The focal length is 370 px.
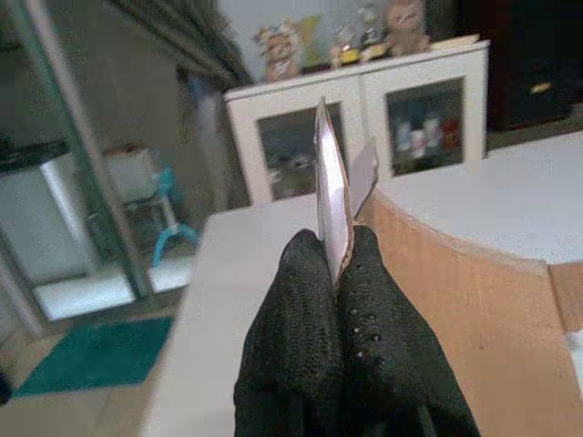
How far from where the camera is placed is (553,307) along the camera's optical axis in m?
0.222

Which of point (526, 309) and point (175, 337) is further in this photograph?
point (175, 337)

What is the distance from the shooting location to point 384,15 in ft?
4.011

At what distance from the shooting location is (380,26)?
48.56 inches

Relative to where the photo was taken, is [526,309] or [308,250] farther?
[526,309]

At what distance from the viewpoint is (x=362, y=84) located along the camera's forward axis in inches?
39.74

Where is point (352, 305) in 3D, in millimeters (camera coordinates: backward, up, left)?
(-66, -16, -10)

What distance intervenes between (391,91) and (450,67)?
17.3cm

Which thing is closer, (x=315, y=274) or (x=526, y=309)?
(x=315, y=274)

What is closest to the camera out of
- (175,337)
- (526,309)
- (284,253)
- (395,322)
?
(395,322)

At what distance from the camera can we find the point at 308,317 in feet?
0.206

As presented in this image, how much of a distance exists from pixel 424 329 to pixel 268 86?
1.000 metres

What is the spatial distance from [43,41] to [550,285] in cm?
148.6

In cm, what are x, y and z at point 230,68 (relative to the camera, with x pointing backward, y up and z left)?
(-124.2, 49.3, 20.6)

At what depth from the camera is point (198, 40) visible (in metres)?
1.199

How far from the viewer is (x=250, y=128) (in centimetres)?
101.6

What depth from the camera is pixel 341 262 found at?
0.249 feet

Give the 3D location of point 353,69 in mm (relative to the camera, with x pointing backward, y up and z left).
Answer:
(-1004, 397, -164)

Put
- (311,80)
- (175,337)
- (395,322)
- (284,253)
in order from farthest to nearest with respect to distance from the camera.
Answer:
(311,80) > (175,337) > (284,253) > (395,322)

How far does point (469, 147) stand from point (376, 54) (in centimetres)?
42.7

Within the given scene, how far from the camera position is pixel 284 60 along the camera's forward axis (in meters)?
1.189

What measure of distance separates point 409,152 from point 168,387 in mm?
1001
